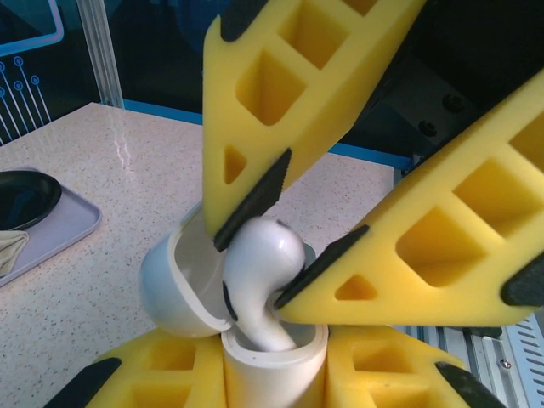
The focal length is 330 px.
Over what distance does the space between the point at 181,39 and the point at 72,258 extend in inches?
20.29

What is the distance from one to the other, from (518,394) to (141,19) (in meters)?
0.869

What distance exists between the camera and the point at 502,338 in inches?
14.36

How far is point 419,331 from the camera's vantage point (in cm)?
37.8

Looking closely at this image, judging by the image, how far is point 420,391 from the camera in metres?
0.054

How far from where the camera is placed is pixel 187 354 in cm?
6.7

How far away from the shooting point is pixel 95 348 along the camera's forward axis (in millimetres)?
325

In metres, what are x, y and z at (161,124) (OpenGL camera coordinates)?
(-0.240, 0.171, -0.716)

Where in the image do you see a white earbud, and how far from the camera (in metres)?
(259, 275), 0.057 metres

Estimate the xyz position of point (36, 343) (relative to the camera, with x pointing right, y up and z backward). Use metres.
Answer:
(-0.234, -0.139, -0.324)

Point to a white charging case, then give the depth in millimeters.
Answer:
(272,358), 58 millimeters

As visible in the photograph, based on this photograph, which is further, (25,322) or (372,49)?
(25,322)

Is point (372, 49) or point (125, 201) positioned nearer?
point (372, 49)

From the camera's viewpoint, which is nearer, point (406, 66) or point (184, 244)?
point (184, 244)

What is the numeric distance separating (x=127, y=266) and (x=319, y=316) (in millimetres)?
404

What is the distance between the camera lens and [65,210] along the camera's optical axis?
1.549 feet

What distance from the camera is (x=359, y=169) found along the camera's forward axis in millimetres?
630

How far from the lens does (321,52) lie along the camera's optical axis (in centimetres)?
6.0

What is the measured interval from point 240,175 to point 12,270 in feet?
1.481
